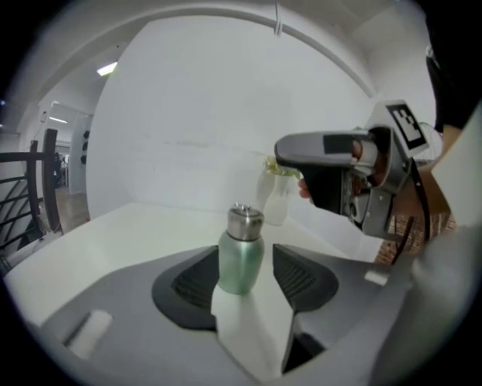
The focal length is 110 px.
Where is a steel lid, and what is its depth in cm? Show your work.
Pixel: (245, 221)
Edge pixels: (227, 219), (261, 227)
Size in pixels = sqrt((261 - 227)**2 + (227 - 219)**2) = 35 px
Actual size ~ 4.4 cm
Depth = focal length * actual size / size in pixels = 110 * 4.4 / 35 = 13.8 cm
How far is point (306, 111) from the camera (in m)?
0.505
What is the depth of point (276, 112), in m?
0.480
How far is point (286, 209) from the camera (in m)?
0.441
